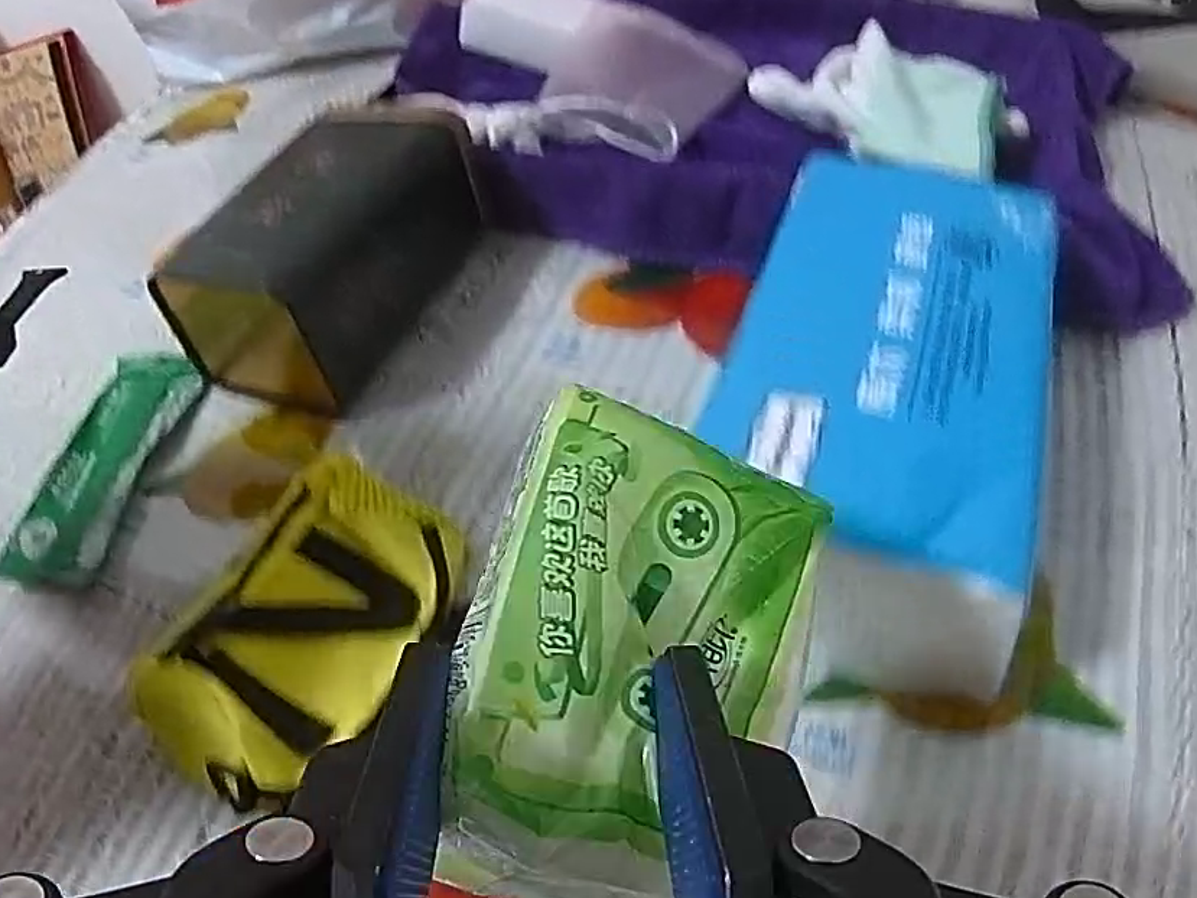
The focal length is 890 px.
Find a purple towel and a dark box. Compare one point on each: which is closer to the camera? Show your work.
Purple towel: pixel (706, 208), depth ≈ 32.3 cm
Dark box: pixel (321, 260), depth ≈ 29.3 cm
Compare the depths: 29.3 < 32.3
Answer: dark box
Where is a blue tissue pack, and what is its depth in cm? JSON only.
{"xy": [891, 358], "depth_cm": 21.0}
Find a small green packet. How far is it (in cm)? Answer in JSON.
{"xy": [634, 542], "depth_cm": 12.9}
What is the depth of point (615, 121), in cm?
37.7
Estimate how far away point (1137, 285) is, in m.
0.268
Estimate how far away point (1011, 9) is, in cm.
38.7
